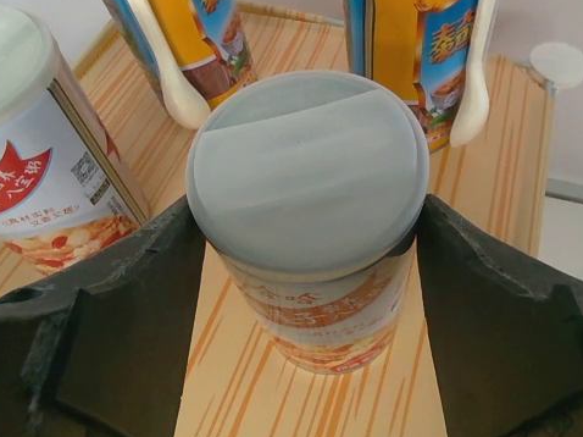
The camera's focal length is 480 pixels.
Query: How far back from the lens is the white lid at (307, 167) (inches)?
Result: Approx. 4.9in
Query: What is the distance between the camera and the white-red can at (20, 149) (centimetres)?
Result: Approx. 16.5cm
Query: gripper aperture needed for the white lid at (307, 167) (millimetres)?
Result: Approx. 63mm
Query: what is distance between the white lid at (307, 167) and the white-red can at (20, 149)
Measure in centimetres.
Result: Approx. 11.0cm
